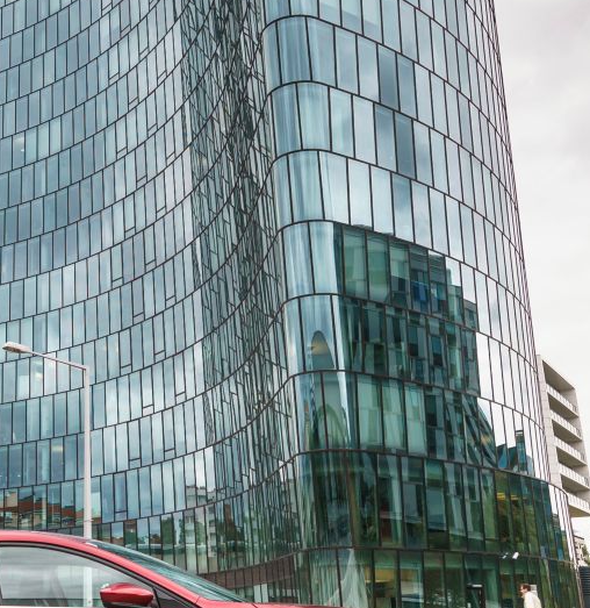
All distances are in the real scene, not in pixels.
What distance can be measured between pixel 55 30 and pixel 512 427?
4067 centimetres

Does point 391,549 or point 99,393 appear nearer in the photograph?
point 391,549

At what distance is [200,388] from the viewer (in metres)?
56.1

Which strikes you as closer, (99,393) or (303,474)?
(303,474)

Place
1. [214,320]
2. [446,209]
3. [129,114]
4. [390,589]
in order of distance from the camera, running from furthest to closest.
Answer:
[129,114], [214,320], [446,209], [390,589]

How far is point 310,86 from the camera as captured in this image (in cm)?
4019

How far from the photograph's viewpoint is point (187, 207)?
58247mm

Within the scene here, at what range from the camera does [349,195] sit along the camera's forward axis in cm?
4037

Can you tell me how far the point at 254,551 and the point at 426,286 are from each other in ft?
39.9

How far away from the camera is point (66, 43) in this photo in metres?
71.5

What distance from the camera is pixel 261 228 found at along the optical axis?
44334mm

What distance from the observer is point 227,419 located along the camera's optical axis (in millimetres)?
52493

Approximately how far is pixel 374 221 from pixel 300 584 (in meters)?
11.8

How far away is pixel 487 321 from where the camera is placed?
152 feet

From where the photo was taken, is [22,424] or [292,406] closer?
[292,406]

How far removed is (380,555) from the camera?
37.7 m

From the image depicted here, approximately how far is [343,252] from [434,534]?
9.13 metres

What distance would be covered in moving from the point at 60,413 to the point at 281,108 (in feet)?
109

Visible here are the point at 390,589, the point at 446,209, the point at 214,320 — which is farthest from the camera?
the point at 214,320

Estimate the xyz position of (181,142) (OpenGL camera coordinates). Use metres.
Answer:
(-5.56, 7.97, -58.96)

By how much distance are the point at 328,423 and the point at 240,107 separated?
1557cm

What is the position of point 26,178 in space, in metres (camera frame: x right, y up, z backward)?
(-16.59, 7.65, -72.75)

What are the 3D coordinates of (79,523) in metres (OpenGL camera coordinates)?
(-11.37, -11.47, -64.25)
